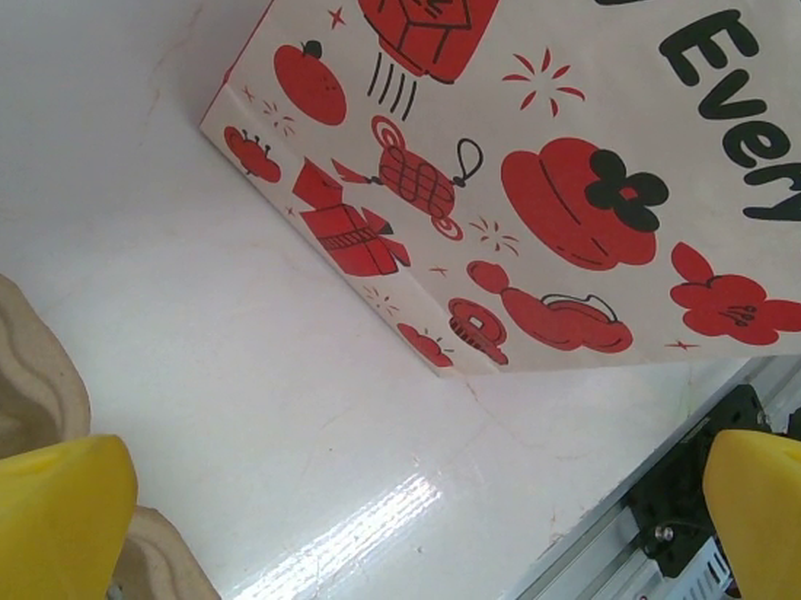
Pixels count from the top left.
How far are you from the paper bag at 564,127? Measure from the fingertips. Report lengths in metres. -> about 0.108 m
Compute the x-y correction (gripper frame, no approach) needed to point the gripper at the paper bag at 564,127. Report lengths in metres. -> right 0.042 m, then up 0.033 m
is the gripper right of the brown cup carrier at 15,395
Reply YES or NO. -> YES
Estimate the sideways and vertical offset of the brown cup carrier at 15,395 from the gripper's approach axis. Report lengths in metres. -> left 0.148 m, then down 0.067 m
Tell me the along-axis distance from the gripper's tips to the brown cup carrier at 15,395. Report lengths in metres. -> about 0.095 m
